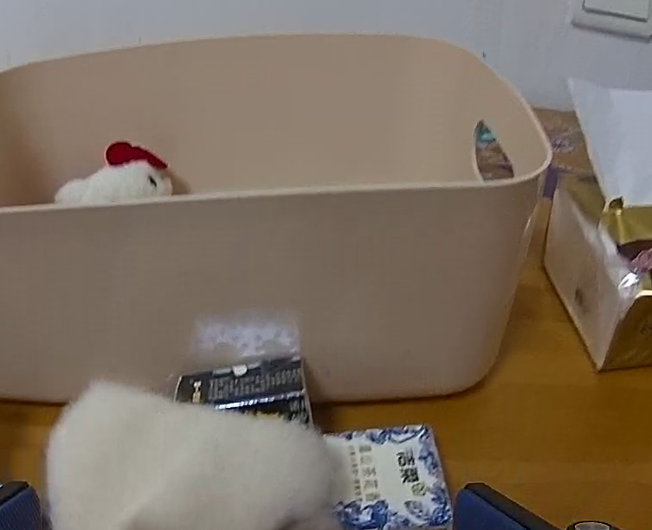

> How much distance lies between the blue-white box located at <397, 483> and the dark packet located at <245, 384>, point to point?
The distance is about 6.8cm.
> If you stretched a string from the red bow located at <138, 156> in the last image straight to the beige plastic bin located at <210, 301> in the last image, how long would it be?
It comes to 18.3cm.
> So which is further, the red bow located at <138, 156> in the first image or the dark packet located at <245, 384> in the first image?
The red bow is deeper.
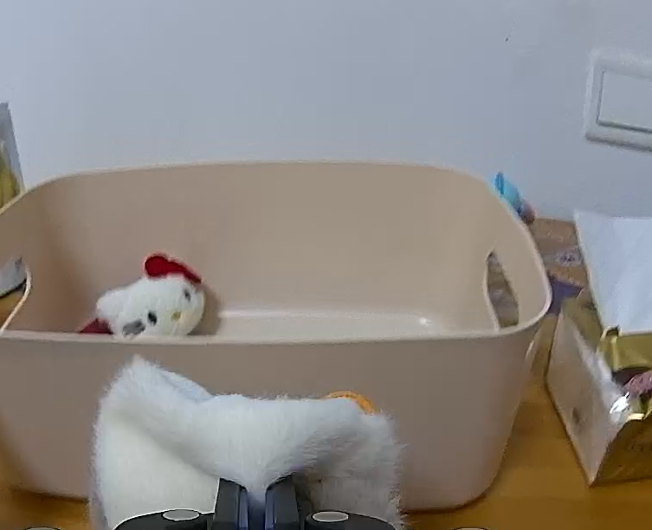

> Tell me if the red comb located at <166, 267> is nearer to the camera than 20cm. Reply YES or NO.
NO.
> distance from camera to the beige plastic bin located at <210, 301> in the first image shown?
Close to 23.1cm.
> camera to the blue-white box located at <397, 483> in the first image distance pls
The camera is 22.5cm from the blue-white box located at <397, 483> in the first image.
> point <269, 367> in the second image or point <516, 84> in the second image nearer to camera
Point <269, 367> in the second image is closest.
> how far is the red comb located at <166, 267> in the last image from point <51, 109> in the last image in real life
My estimate is 33.2cm.
